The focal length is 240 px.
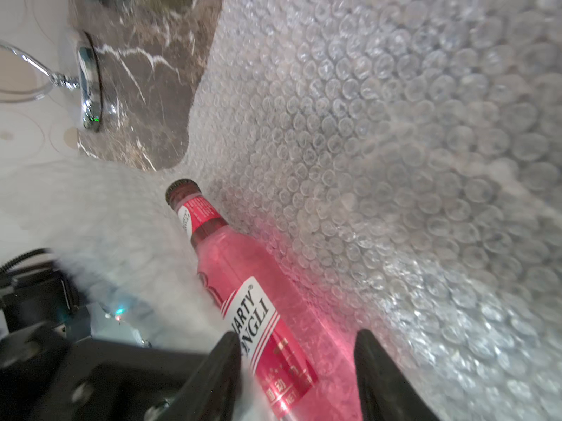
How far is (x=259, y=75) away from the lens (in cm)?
16.8

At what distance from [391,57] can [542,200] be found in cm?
8.4

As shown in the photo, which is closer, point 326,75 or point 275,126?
point 326,75

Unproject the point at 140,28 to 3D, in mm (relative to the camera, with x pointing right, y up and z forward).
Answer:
(-153, 187, 269)

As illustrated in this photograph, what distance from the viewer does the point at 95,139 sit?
45.0cm

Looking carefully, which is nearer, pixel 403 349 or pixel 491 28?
pixel 491 28

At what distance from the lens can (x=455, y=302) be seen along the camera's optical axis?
0.356 ft

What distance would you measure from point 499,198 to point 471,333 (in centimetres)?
6.1

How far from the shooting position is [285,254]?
179 mm

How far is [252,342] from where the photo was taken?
0.440 ft

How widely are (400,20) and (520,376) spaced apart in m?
0.158

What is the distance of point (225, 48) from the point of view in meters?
0.185

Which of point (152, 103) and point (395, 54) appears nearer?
point (395, 54)

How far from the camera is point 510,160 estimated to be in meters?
0.088

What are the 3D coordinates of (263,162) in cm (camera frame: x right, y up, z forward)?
(-1.2, 3.4, 17.8)

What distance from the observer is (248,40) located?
168 millimetres

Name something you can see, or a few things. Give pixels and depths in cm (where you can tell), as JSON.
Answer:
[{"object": "bubble wrap", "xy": [399, 146], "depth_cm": 11.4}, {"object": "wine bottle", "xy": [239, 278]}]

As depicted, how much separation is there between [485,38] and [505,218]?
68 mm
